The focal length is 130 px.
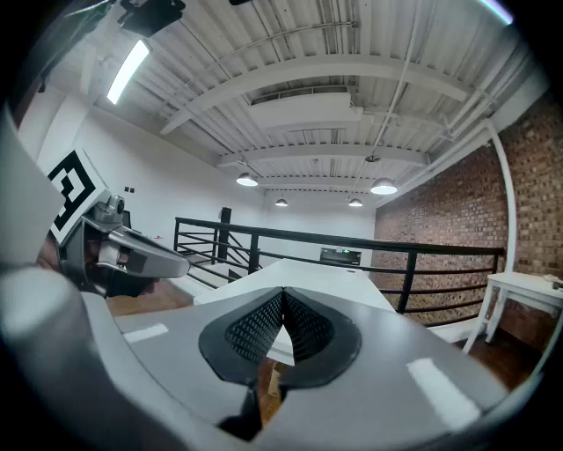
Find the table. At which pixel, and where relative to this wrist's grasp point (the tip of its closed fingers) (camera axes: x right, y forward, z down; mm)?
[325, 277], offset (240, 561, 243)

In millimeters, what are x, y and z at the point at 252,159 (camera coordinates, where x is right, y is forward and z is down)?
(-846, 3394, -1737)

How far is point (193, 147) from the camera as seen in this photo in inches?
118.04

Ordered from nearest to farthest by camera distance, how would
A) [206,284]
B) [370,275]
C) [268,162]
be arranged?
1. [206,284]
2. [268,162]
3. [370,275]

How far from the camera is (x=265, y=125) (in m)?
2.007

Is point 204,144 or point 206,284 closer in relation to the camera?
point 206,284

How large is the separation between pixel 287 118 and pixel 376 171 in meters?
3.312

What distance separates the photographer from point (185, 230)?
3.023m

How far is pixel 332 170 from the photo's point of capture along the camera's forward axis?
160.94 inches

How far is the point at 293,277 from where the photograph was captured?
637mm

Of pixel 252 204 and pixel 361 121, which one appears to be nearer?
pixel 361 121

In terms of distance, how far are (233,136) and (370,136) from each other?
3150mm

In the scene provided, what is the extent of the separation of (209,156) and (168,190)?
5.483 ft

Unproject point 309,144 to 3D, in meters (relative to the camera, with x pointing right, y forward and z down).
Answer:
(0.632, 2.879, -1.873)

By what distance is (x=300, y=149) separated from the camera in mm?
2947

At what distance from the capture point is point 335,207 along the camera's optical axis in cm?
570.8

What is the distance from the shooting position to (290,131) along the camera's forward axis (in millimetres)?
2097

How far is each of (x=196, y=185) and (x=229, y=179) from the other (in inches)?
52.93
